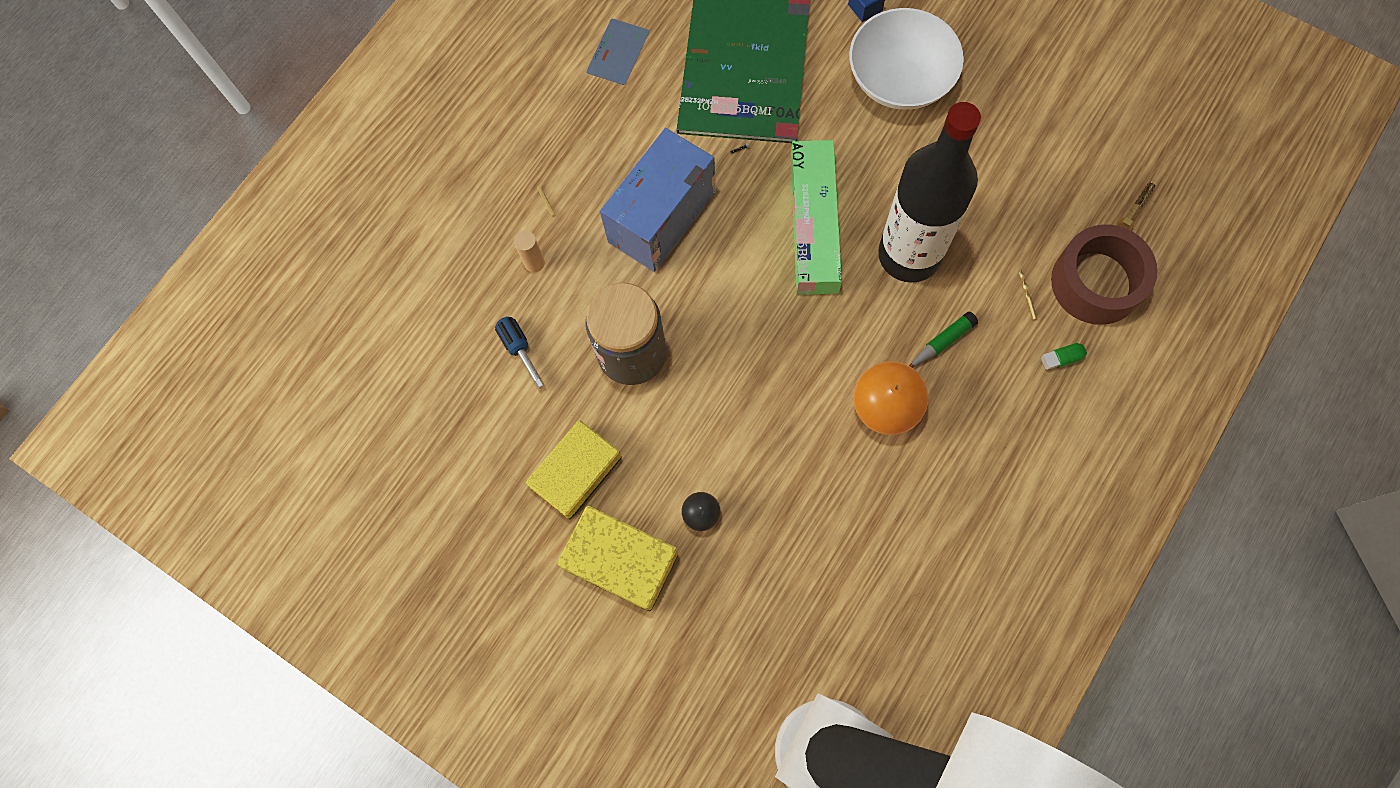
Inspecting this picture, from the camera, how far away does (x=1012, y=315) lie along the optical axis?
1216 mm

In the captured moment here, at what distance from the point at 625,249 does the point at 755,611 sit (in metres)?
0.45

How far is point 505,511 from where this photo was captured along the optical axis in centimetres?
116.7

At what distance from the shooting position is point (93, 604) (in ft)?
5.94

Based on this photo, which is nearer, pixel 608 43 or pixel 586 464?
pixel 586 464

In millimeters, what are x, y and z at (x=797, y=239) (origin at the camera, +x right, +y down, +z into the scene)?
(113, -179, 1210)

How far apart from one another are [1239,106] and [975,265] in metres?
0.40

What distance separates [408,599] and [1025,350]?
749 mm

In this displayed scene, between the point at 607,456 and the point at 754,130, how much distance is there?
448mm

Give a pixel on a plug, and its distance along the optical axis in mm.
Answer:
(1064, 356), 1182 mm

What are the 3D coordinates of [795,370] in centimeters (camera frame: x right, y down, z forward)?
(11.0, -2.7, 120.5)

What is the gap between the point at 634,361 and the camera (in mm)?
1121

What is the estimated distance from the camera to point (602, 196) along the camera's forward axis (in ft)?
4.18

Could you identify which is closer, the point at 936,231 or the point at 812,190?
the point at 936,231

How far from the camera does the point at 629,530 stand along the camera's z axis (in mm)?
1117

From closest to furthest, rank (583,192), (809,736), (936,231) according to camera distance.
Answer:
(809,736) < (936,231) < (583,192)

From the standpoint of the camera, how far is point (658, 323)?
1.11 meters

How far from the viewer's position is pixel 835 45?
132.6cm
